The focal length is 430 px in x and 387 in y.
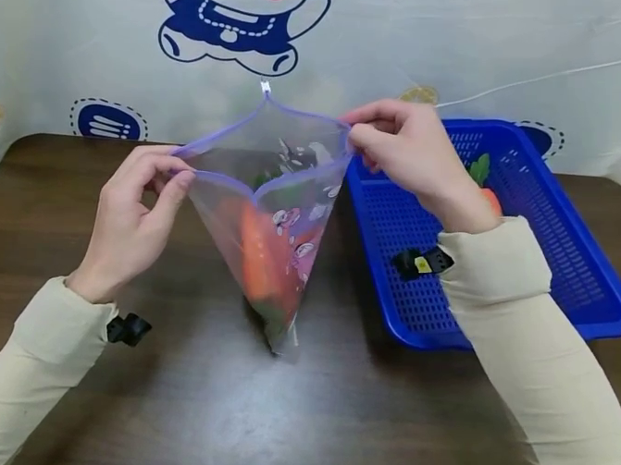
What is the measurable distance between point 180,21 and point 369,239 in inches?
14.27

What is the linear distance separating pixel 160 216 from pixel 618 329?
464 mm

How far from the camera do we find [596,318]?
511 mm

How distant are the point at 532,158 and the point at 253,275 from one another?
1.382ft

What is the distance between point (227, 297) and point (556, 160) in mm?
573

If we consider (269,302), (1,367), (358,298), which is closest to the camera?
(1,367)

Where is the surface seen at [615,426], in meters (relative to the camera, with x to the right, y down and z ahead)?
(0.203, 0.144, 0.319)

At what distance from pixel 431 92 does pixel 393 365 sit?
394mm

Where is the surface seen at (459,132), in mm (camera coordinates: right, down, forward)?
(220, -165, 662)

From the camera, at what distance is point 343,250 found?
62.3cm

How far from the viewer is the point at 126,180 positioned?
31.9 cm

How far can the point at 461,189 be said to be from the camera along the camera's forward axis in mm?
329

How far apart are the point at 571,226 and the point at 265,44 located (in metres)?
0.444

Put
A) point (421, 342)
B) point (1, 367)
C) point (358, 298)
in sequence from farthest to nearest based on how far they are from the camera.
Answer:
point (358, 298) → point (421, 342) → point (1, 367)

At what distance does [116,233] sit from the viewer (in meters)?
0.318

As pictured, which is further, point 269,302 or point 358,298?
point 358,298

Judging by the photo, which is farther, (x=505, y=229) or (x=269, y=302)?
(x=269, y=302)

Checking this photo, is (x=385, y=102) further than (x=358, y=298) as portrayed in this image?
No

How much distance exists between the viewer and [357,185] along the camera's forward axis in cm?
53.2

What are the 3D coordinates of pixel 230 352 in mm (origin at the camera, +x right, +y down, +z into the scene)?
(-96, 158, 518)

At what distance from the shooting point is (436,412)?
20.03 inches

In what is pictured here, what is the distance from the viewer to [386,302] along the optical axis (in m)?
0.458

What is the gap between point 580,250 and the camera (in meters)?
0.538
